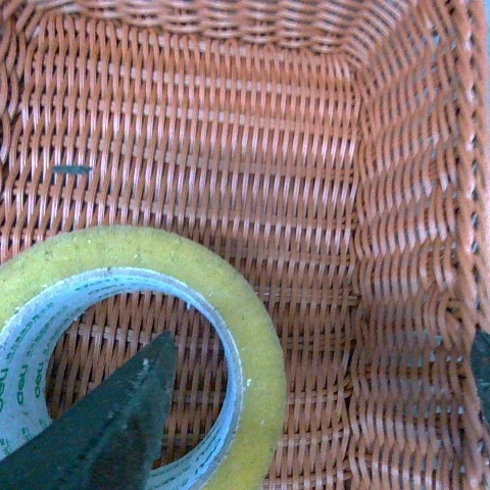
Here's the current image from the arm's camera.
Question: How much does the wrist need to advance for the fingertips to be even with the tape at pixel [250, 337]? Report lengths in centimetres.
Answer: 2.6

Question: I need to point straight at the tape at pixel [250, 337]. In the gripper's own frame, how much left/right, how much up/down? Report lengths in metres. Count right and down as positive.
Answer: (-0.018, 0.022)

